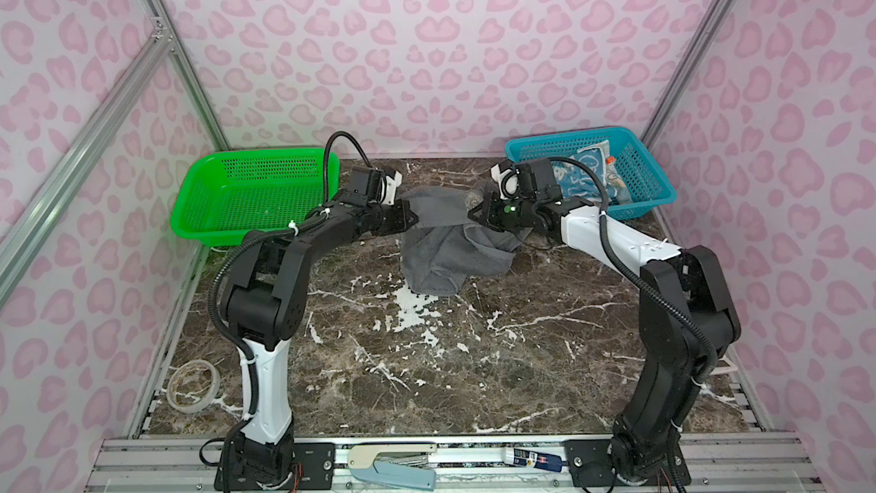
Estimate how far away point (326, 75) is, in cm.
106.7
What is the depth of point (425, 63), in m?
1.049
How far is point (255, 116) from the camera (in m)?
1.165
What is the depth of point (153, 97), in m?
0.941
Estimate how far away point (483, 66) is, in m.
1.054
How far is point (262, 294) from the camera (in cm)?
55.2
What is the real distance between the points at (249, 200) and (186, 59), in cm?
36.6
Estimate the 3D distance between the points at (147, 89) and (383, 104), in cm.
53.9
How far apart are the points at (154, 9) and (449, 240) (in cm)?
79.5
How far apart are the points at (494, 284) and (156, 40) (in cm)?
90.4
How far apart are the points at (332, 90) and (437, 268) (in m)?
0.525
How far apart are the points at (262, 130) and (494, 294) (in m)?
0.762
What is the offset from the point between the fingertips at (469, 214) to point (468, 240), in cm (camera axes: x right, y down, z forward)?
-0.8, 5.4, -3.2
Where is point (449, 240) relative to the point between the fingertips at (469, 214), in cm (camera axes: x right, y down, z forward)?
-4.1, 6.2, 3.9
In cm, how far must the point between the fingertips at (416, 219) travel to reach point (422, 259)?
9.2
